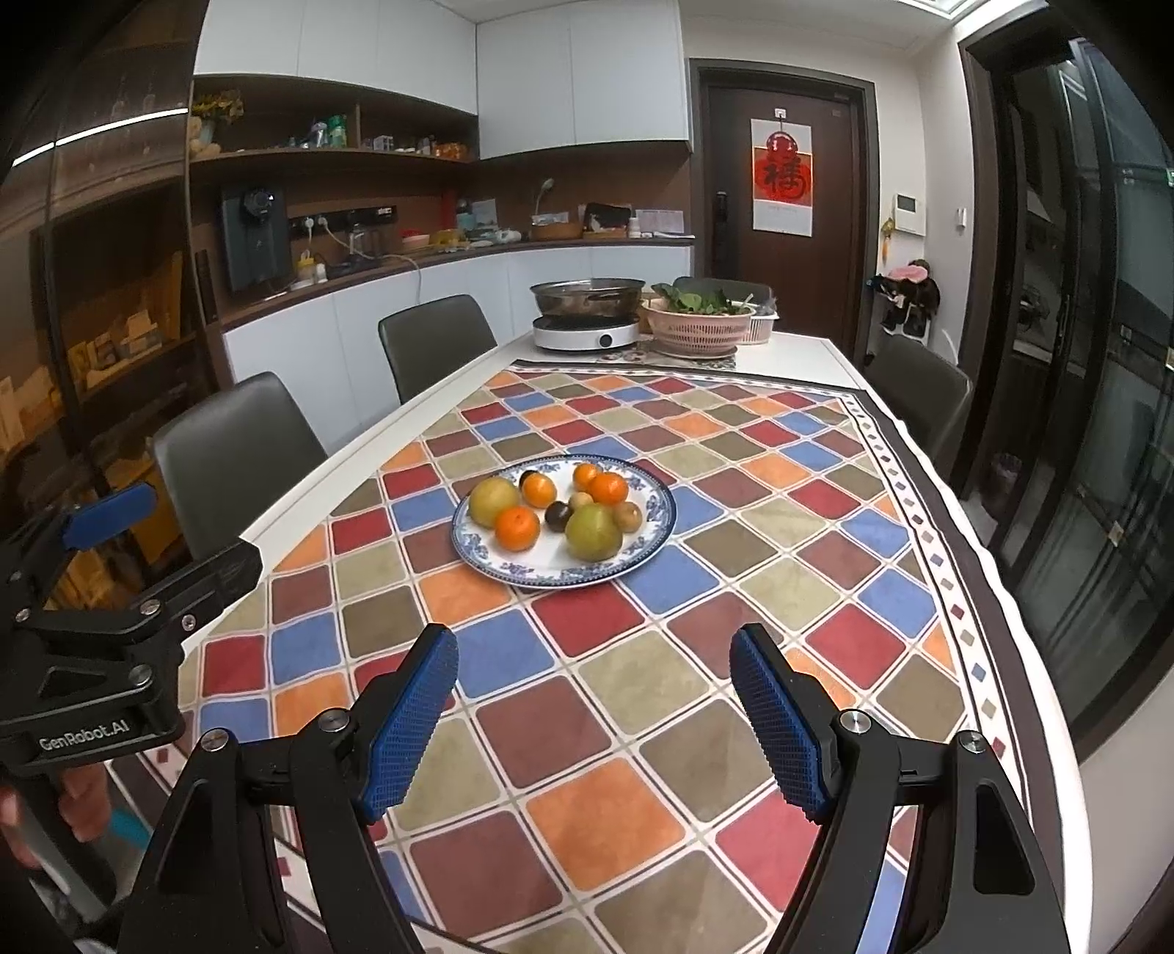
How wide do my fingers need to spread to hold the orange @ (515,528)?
0.040 m
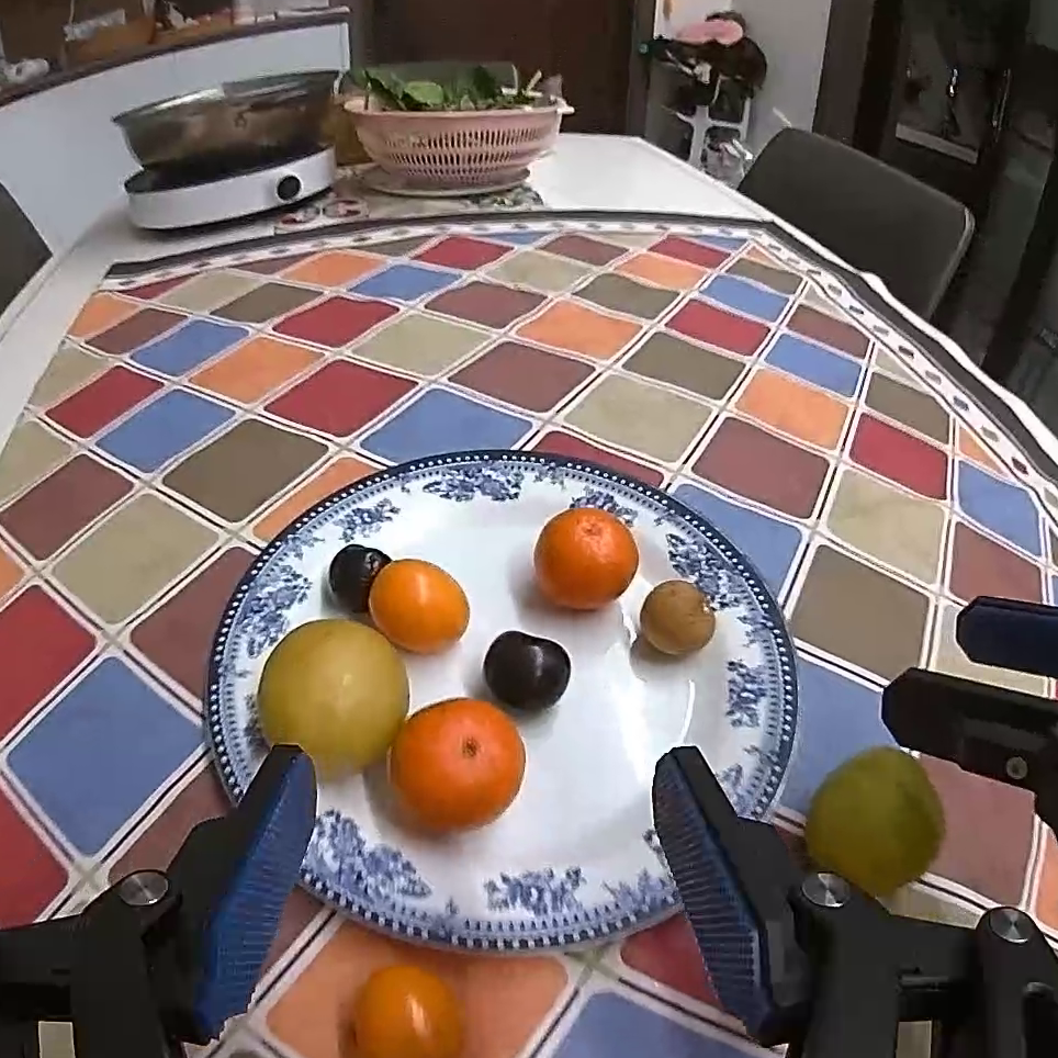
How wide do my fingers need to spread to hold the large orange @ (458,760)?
0.040 m
